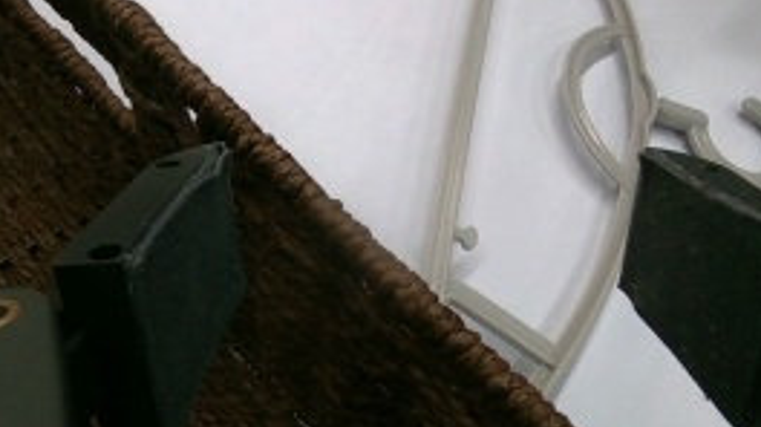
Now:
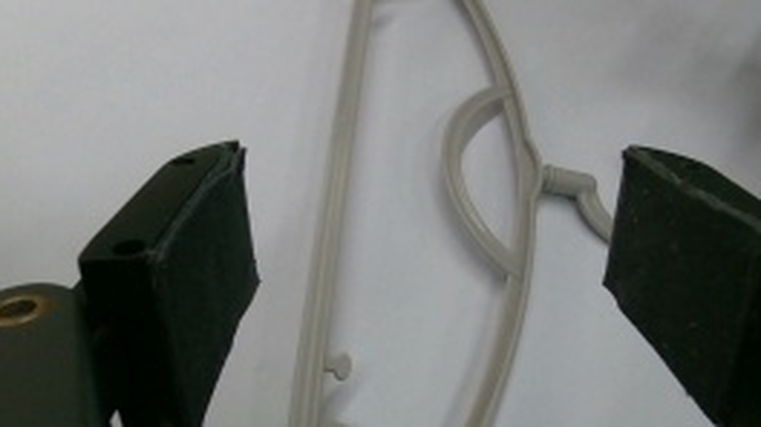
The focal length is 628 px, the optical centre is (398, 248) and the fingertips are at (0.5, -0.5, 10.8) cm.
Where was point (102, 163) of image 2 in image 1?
[249, 46]
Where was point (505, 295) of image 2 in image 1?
[616, 204]
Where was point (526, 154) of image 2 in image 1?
[641, 86]
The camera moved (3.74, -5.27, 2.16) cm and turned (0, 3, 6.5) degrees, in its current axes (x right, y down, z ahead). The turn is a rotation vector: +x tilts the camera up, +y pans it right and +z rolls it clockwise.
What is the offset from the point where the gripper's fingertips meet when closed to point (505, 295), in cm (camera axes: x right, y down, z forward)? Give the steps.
Match in image 1: (616, 204)
Lens distortion: small
Without the rotation = (616, 204) rotated by (0, -3, -6.5) degrees = (574, 183)
Parallax in y = 183 − 295 = -112 px
Pixels from centre = 183 − 248 = -65 px
Depth = (focal length × move down − pixels from centre × move ahead) / parallax = (628 × (-5.27) − (-65) × 2.16) / (-112) = (-3309.56 − (-140.4)) / (-112) = -3169.16 / (-112) = 28.3 cm
Right of the camera = (x − centre x) × depth / focal length = (505 − 398) × 28.3 / 628 = 4.8 cm
Down from the camera = (y − centre y) × depth / focal length = (295 − 248) × 28.3 / 628 = 2.1 cm
Offset = (right, down, depth) − fingertips = (4.8, 2.1, 28.3) − (0.5, -0.5, 10.8) = (4.3, 2.6, 17.5) cm
Between the fingers? no
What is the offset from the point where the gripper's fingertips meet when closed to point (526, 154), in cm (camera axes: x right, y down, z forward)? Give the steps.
Match in image 1: (641, 86)
Lens distortion: small
Without the rotation = (641, 86) rotated by (0, -3, -6.5) degrees = (585, 65)
Parallax in y = 65 − 154 = -89 px
Pixels from centre = 65 − 248 = -183 px
Depth = (focal length × move down − pixels from centre × move ahead) / parallax = (628 × (-5.27) − (-183) × 2.16) / (-89) = (-3309.56 − (-395.28)) / (-89) = -2914.28 / (-89) = 32.7 cm
Right of the camera = (x − centre x) × depth / focal length = (526 − 398) × 32.7 / 628 = 6.7 cm
Down from the camera = (y − centre y) × depth / focal length = (154 − 248) × 32.7 / 628 = -4.9 cm
Offset = (right, down, depth) − fingertips = (6.7, -4.9, 32.7) − (0.5, -0.5, 10.8) = (6.2, -4.4, 21.9) cm
Between the fingers? no
